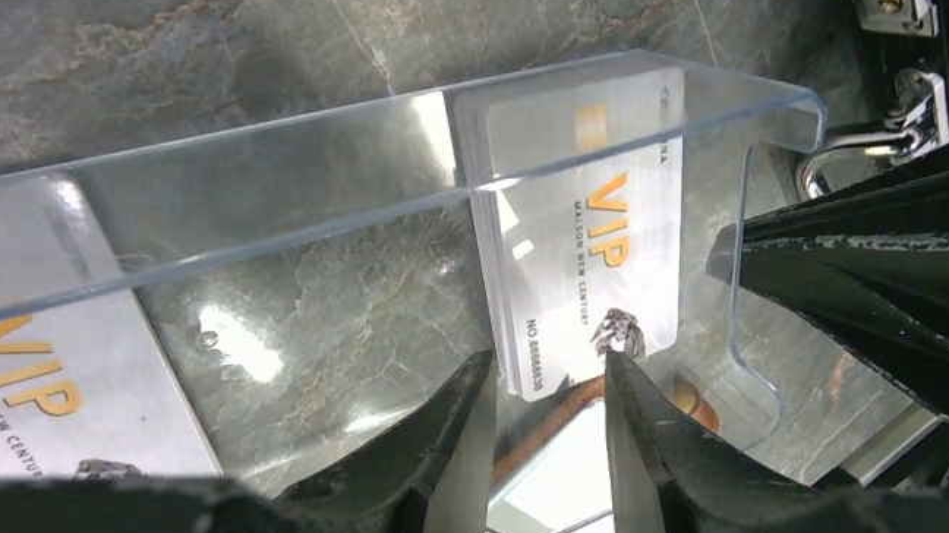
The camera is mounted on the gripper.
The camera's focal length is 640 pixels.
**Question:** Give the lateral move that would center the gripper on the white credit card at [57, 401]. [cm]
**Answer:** Left 11.2 centimeters.

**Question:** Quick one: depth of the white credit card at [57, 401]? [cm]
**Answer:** About 14.3 centimeters.

